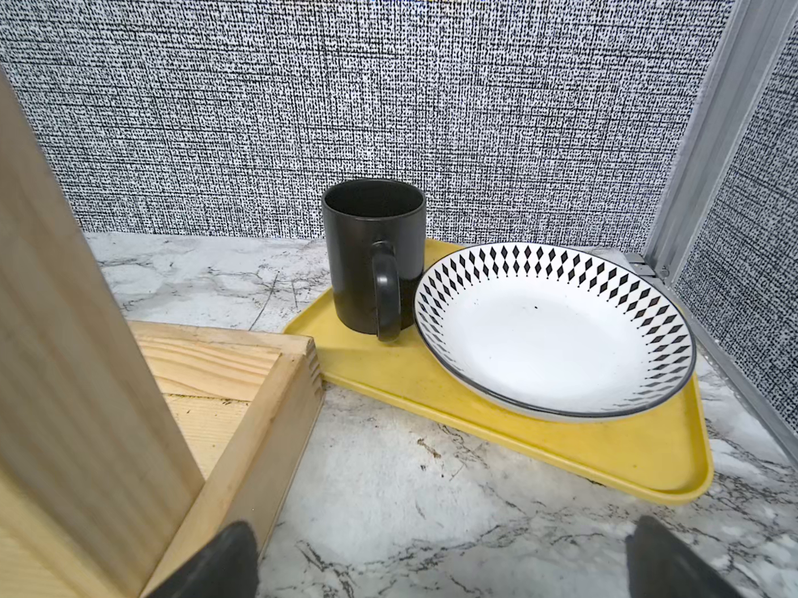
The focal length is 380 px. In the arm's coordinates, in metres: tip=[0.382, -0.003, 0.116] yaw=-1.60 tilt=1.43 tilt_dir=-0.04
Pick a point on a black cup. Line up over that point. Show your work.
Black cup: at (357, 203)
Where the gripper would land: below the picture
Gap right in the picture ≈ -0.071 m
Gap up in the picture ≈ 0.266 m
Picture right, in the arm's axes = (cos(yaw), sin(yaw)) = (cos(-1.60), sin(-1.60)) = (-0.029, -1.000)
Picture up, in the arm's axes = (-sin(yaw), cos(yaw)) = (1.000, -0.029)
Move = gap right · picture right + gap up · picture up = -0.071 · (-0.029, -1.000) + 0.266 · (1.000, -0.029) = (0.268, 0.063) m
Target = tip + move = (0.382, -0.003) + (0.268, 0.063) = (0.650, 0.060) m
Distance to move = √(0.268² + 0.063²) = 0.275 m
Lined up before moving (within 0.02 m)? 0.275 ≥ 0.02, so no
